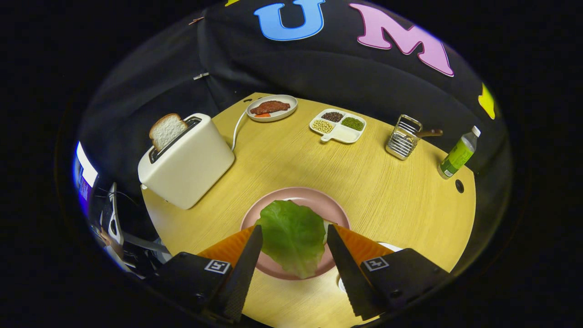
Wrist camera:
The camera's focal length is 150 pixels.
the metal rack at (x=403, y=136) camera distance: 308 mm
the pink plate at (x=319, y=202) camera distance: 278 mm
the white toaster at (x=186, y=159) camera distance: 256 mm
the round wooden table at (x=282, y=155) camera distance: 391 mm
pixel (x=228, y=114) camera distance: 586 mm
